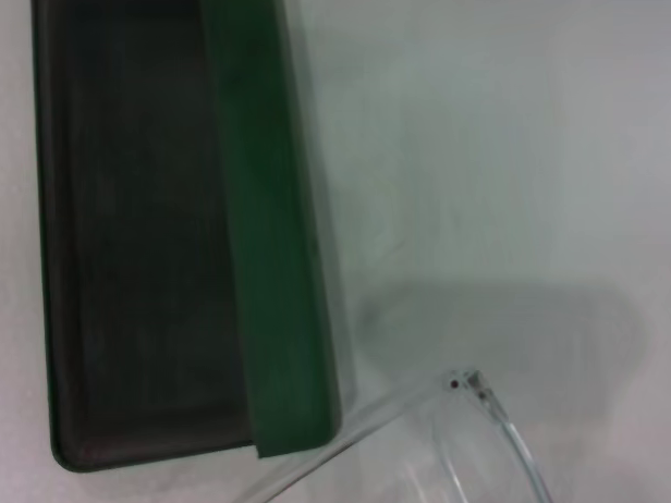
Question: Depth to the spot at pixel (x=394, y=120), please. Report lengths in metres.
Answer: 0.245 m

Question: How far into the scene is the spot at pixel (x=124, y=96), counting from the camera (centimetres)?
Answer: 21.9 cm

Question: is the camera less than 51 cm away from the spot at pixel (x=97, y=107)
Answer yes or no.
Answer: yes

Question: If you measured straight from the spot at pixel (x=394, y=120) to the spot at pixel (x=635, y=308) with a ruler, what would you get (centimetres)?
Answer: 11.8 cm

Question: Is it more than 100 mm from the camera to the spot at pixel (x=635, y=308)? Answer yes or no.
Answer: yes

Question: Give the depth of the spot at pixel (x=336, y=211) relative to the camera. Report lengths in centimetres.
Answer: 23.1 cm

